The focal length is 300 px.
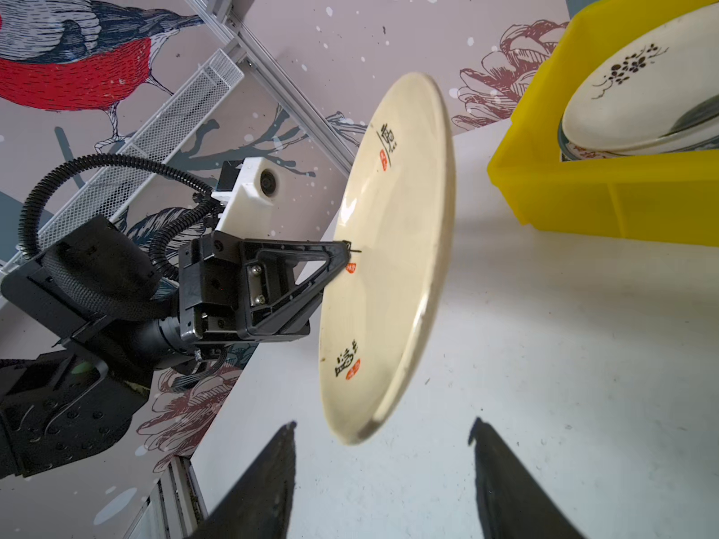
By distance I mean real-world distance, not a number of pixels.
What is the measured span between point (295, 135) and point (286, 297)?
0.641 metres

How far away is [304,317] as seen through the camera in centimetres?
23.0

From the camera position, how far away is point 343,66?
60.3cm

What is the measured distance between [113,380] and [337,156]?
0.684m

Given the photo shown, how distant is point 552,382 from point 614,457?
6.0 cm

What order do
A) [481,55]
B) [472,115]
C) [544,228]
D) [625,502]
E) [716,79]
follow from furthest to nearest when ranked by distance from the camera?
1. [472,115]
2. [481,55]
3. [544,228]
4. [716,79]
5. [625,502]

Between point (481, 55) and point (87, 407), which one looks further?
point (481, 55)

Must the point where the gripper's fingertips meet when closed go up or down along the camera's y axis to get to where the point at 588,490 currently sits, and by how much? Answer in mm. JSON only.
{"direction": "down", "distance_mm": 93}

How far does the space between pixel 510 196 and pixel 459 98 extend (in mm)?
309

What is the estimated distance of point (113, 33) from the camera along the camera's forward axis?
555 mm

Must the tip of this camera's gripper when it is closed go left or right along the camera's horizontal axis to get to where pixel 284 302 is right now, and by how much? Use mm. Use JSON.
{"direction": "left", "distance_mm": 59}

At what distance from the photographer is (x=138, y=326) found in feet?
0.834

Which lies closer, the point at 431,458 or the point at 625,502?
the point at 625,502

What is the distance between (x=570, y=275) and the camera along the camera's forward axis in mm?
281

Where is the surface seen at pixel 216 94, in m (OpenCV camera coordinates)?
(-0.276, -0.317, 0.610)

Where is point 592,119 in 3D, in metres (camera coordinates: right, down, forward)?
(0.232, -0.139, 0.281)

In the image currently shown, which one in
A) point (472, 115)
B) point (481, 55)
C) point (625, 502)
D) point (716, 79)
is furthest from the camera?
point (472, 115)

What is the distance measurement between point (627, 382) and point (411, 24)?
0.528 metres

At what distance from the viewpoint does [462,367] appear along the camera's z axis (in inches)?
12.17

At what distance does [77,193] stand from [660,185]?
74.7 cm

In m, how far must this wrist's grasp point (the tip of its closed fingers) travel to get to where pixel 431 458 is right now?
0.231

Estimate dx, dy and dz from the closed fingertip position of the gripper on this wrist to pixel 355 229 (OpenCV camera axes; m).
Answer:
(-0.011, -0.077, 0.127)

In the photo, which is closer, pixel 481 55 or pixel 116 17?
pixel 481 55

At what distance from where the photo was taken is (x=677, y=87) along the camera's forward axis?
0.241 metres

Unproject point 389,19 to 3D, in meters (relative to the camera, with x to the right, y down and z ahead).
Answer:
(0.051, -0.379, 0.484)

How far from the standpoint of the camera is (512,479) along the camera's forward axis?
0.068m

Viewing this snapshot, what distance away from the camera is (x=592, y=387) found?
22.5 centimetres
